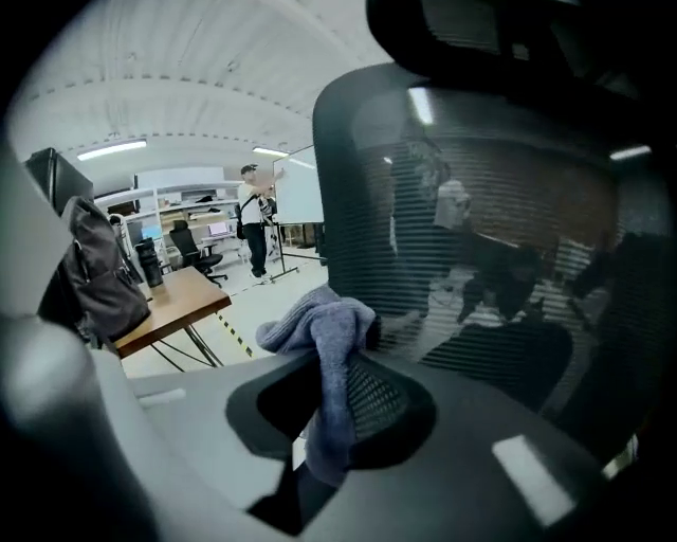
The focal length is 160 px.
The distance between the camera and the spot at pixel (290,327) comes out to 10.7 centimetres.
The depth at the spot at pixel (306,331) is 10.5 centimetres.
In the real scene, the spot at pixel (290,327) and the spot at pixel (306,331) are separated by 1.2 centimetres, point to point.
